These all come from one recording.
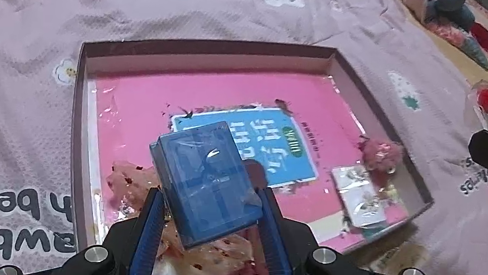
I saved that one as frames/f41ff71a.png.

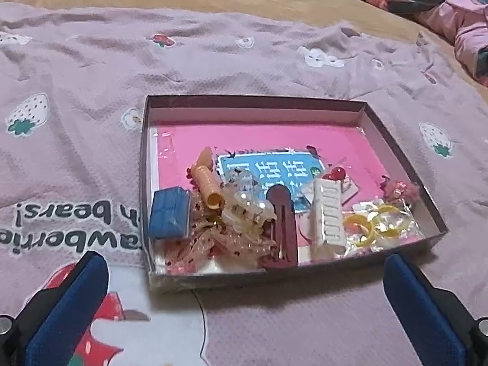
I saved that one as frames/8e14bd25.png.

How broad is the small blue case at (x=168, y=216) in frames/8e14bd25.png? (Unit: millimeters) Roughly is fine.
34 mm

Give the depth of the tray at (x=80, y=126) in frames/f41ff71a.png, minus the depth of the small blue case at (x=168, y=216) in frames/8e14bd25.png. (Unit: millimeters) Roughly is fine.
-49 mm

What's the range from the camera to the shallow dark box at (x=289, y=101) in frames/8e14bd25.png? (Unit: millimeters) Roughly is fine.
435 mm

